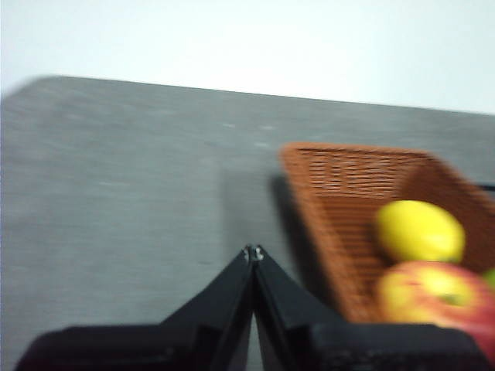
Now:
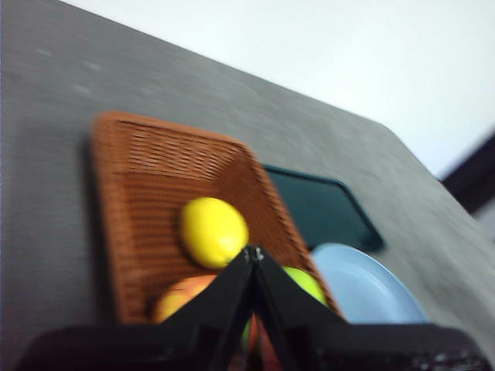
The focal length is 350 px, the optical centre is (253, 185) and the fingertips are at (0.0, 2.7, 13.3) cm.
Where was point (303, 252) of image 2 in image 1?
out of view
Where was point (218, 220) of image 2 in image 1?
[422, 218]
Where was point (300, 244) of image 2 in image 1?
out of view
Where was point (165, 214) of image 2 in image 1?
[357, 229]
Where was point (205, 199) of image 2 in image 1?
[401, 202]
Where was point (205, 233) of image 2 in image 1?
[409, 233]
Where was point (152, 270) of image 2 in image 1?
[362, 278]
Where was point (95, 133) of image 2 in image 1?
[281, 163]
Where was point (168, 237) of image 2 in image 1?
[366, 249]
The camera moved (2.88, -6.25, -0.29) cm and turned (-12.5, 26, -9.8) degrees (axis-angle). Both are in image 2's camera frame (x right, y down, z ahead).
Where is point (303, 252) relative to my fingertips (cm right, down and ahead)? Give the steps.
In image 1: out of view, so can't triangulate
Depth ~ 35.6 cm
Right of the camera = (x - centre x) * depth / focal length = (303 - 253) * 35.6 / 350 = 5.1 cm
Down from the camera = (y - centre y) * depth / focal length = (252 - 185) * 35.6 / 350 = 6.8 cm
Offset = (right, down, depth) - fingertips = (5.1, 6.8, 35.6) - (0.0, 2.7, 13.3) = (5.1, 4.1, 22.3) cm
Would the fingertips close on that exact spot? no
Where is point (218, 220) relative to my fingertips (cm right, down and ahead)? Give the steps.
In image 1: (422, 218)
Lens distortion: small
Corrected for the turn = (422, 218) rotated by (12.5, -26, 9.8) degrees = (251, 154)
Disparity in y = 154 - 220 = -66 px
Pixels from centre = 154 - 185 = -31 px
Depth = (focal length * move down - pixels from centre * move ahead) / disparity = (350 * (-6.25) - (-31) * (-0.29)) / (-66) = (-2187.5 - 8.99) / (-66) = -2196.49 / (-66) = 33.3 cm
Right of the camera = (x - centre x) * depth / focal length = (218 - 253) * 33.3 / 350 = -3.3 cm
Down from the camera = (y - centre y) * depth / focal length = (220 - 185) * 33.3 / 350 = 3.3 cm
Offset = (right, down, depth) - fingertips = (-3.3, 3.3, 33.3) - (0.0, 2.7, 13.3) = (-3.3, 0.6, 20.0) cm
Would the fingertips close on that exact spot? no
